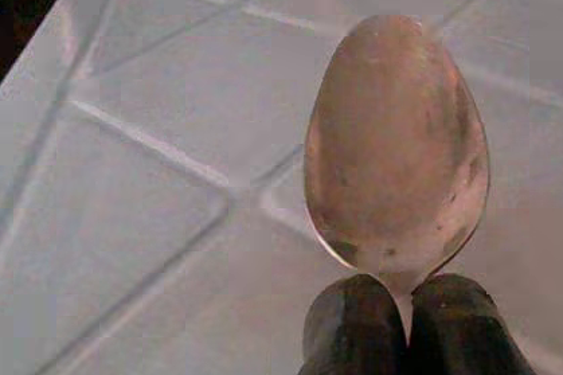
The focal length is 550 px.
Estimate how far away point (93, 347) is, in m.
0.121
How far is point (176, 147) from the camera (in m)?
0.166
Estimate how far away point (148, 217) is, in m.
0.145
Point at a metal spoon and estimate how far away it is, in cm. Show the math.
Pixel: (398, 157)
Opposite edges: (321, 82), (472, 233)
Apparent span = sqrt((472 - 321)^2 + (233 - 82)^2) = 214 px
Physical span: about 4.5 cm
Depth = focal length * physical span / apparent span = 550 * 4.5 / 214 = 11.6 cm
